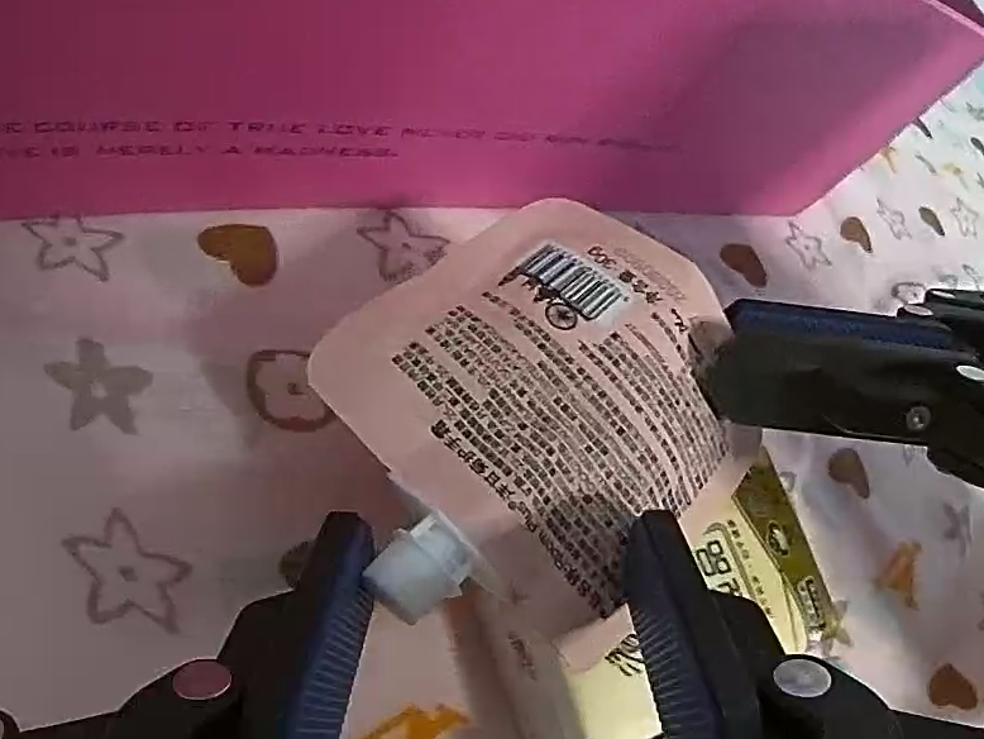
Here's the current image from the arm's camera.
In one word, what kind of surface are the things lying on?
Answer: Fabric
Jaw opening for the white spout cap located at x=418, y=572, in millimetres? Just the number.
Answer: 16
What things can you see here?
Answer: A pink pouch with a white cap, a yellow pack, a magenta box and black gripper jaws are on or above a patterned cloth.
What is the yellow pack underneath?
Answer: The pink pouch
